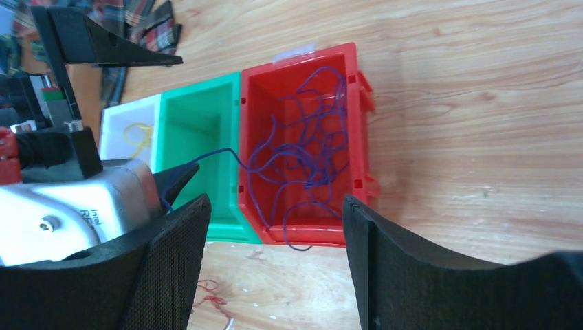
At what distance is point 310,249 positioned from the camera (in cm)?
32.7

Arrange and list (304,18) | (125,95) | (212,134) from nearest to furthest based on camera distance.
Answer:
(304,18), (212,134), (125,95)

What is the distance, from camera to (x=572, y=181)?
0.232 m

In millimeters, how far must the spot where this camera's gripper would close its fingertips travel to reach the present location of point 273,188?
181

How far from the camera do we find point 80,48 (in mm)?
145

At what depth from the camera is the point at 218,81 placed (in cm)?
32.0

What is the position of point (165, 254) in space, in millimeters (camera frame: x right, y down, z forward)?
(-38, 28, 91)

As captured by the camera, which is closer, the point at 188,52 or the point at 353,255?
the point at 353,255

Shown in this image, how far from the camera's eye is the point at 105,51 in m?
0.159

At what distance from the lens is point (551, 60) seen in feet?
0.818

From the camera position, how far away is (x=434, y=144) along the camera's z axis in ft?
0.927

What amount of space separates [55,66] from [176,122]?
0.234m

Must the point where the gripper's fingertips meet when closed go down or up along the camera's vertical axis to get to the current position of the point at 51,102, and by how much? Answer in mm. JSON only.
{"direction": "up", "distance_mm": 47}

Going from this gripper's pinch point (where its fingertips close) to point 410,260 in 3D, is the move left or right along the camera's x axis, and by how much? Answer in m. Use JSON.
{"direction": "right", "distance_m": 0.034}

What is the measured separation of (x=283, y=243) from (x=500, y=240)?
0.194 metres

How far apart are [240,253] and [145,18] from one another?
444 mm

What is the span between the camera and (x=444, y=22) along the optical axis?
294 mm

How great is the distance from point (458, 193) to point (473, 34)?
0.153 metres

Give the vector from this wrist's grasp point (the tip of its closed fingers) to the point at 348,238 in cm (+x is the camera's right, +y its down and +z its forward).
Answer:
(3.2, 1.4, -2.0)

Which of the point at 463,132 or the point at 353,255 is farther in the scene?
the point at 463,132

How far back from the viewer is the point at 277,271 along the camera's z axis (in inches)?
13.43

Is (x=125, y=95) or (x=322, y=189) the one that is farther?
(x=125, y=95)

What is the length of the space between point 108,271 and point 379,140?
283 mm

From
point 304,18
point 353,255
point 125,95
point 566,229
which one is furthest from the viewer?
point 125,95

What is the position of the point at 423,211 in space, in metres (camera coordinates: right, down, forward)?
(0.128, 0.046, 0.279)

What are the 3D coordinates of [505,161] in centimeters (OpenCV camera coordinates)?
(18.8, -0.2, 25.4)
